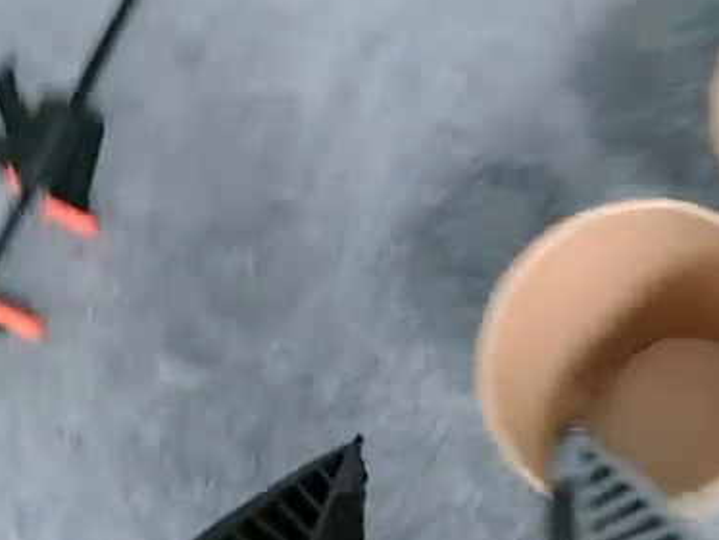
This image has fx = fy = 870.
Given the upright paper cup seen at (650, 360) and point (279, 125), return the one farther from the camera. Probably point (279, 125).
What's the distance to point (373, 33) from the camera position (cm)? Its depth is about 34.3 centimeters.
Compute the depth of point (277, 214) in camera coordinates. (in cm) I'd say 33.7 centimeters.
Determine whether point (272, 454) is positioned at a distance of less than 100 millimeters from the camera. no
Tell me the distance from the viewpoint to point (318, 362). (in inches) Roughly 12.4 inches.
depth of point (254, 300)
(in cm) About 33.0 centimeters from the camera.
